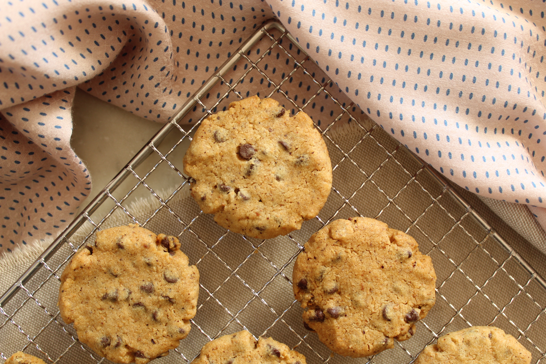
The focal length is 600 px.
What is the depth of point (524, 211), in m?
0.299
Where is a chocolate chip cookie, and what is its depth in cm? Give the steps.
Pixel: (259, 168)
Opposite edges: (192, 142), (327, 196)
Size in the image = √((327 - 192)² + (196 - 142)²) = 145 px
Real size ≈ 6.8 cm
Depth = focal length × real size / size in the image = 600 × 6.8 / 145 = 28.1 cm
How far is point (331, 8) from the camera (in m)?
0.283
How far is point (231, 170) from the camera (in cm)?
27.7
